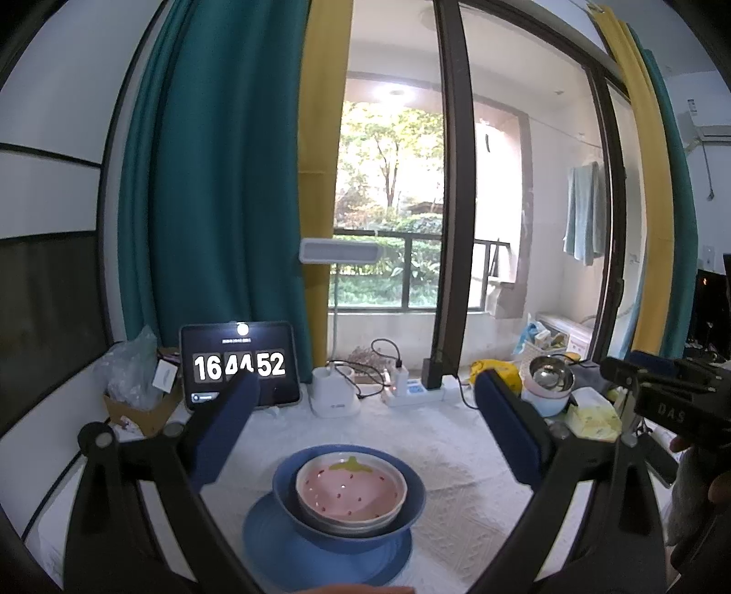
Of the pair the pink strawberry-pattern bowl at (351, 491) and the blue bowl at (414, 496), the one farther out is the pink strawberry-pattern bowl.
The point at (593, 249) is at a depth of 1.374 m.
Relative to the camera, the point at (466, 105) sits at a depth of 0.617 m.
